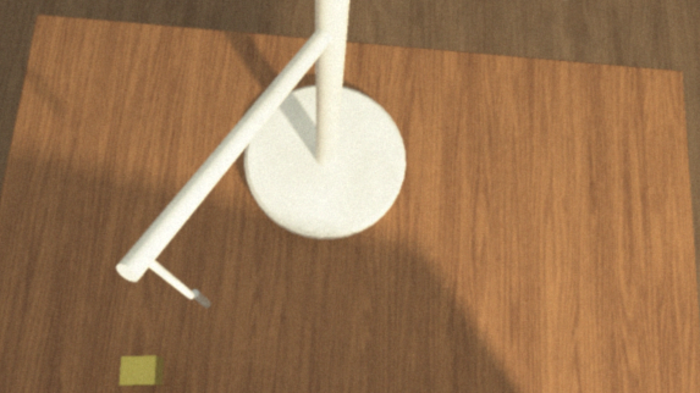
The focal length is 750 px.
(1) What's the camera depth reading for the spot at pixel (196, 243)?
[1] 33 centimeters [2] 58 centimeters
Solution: 2
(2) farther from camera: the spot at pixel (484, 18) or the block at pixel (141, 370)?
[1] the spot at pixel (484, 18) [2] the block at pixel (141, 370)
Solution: 1
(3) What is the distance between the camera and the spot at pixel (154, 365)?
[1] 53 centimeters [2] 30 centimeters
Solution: 1
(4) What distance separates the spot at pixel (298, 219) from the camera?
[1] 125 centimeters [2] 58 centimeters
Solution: 2
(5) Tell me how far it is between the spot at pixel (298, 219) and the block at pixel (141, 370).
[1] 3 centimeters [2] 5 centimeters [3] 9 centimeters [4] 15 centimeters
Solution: 4
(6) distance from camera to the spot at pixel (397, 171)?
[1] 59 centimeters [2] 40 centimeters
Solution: 1
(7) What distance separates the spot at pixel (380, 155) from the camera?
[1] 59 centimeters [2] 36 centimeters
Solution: 1
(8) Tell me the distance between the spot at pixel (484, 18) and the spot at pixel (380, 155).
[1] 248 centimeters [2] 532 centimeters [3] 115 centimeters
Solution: 3
